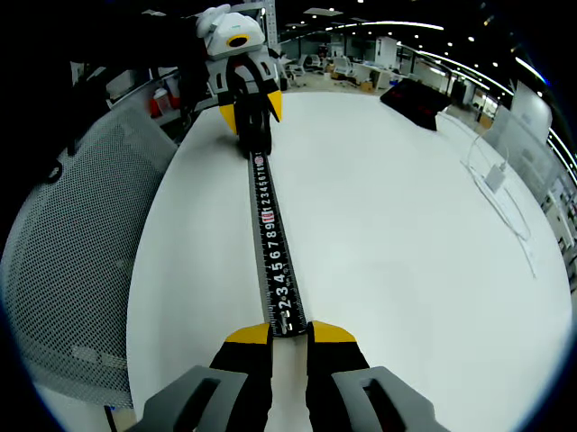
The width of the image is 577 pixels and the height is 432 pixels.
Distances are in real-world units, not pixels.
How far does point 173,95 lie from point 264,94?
3.863 ft

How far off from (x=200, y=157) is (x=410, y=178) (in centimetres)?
31.9

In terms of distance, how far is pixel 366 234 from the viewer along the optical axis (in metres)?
0.171

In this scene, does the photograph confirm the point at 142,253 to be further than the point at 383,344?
Yes

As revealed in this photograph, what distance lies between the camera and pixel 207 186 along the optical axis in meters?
0.220

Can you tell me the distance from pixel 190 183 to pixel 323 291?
0.698 feet

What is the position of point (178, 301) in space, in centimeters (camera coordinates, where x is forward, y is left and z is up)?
(13.5, 9.5, -6.3)

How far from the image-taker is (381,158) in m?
0.249

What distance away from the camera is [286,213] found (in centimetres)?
18.8

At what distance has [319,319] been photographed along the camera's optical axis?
0.419ft

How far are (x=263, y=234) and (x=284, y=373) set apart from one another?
113 mm

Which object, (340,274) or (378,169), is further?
(378,169)

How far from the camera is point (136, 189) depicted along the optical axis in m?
0.218

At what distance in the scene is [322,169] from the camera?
0.231m

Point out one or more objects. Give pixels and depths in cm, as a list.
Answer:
- blade (273, 260): 14.7 cm
- case (250, 101): 22.1 cm

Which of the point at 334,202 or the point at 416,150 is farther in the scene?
the point at 416,150

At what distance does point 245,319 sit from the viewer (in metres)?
0.128

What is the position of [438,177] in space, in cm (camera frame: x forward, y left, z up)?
(22.8, -23.6, 8.1)
